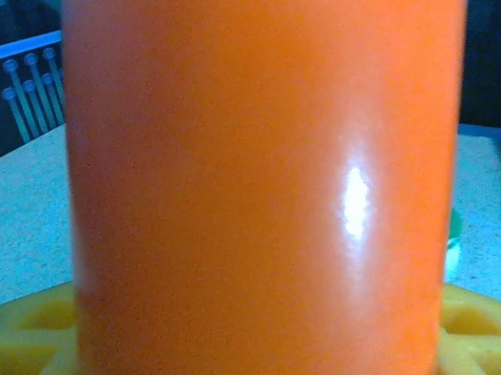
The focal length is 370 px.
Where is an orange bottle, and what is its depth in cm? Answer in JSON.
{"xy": [264, 65], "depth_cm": 4.2}
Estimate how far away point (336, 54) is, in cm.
4.3
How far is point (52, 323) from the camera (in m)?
0.067
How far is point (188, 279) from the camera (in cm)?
4.5
